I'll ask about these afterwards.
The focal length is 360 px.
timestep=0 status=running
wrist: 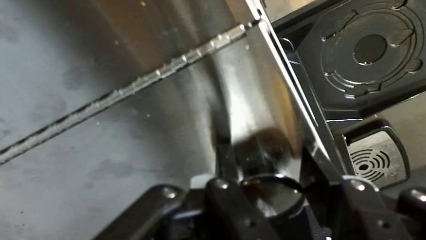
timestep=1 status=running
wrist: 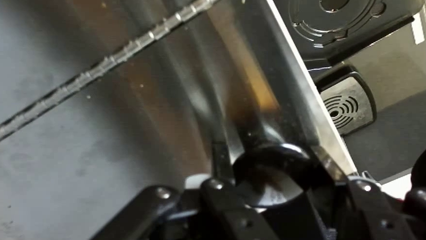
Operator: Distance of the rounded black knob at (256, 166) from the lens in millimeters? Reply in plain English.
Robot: About 156 millimeters.
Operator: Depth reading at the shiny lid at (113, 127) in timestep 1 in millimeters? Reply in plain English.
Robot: Somewhere near 160 millimeters.
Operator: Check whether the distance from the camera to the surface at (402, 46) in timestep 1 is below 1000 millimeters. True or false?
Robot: true
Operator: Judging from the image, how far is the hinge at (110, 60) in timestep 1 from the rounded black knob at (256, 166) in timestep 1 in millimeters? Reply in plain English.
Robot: My estimate is 76 millimeters.
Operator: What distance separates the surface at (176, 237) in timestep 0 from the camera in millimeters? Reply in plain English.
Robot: Close to 114 millimeters.
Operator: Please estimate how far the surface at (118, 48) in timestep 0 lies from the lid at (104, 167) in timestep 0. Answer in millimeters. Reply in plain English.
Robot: My estimate is 66 millimeters.
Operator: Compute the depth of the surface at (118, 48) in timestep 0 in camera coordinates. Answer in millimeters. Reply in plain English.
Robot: I'd say 139 millimeters.
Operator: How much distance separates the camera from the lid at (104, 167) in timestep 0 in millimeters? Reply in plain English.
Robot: That's 177 millimeters.
